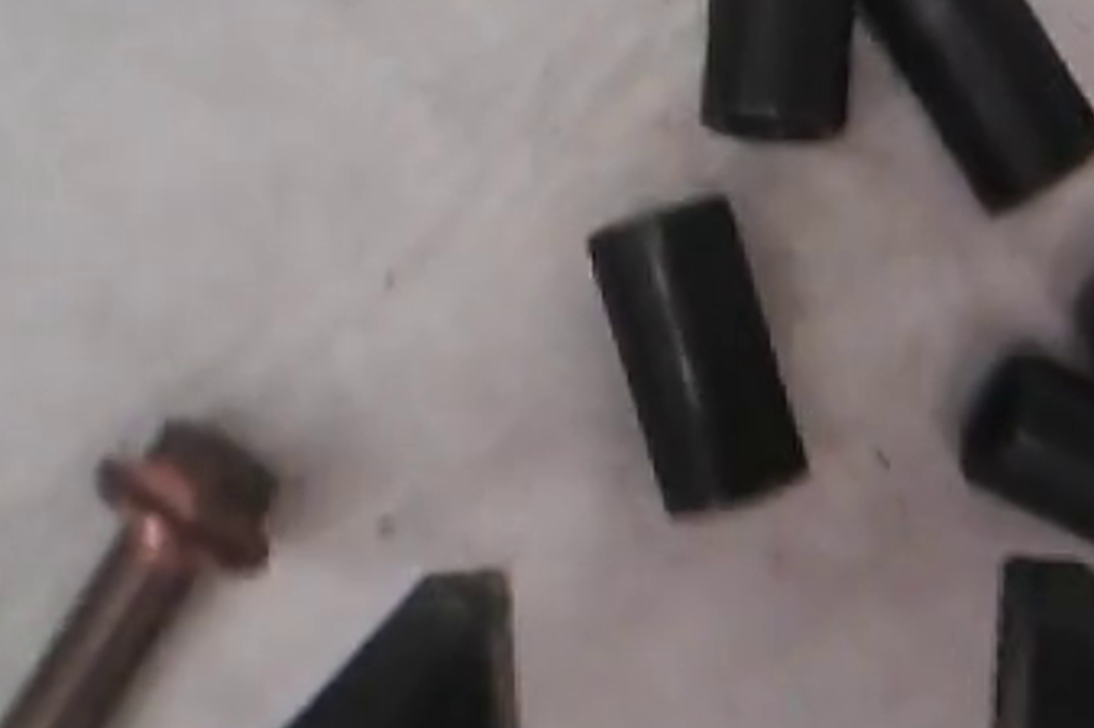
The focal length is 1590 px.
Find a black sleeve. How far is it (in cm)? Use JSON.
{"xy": [694, 354], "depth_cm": 17.7}
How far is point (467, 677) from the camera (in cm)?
9.9
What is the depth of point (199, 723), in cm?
17.8
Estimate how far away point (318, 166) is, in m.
0.185
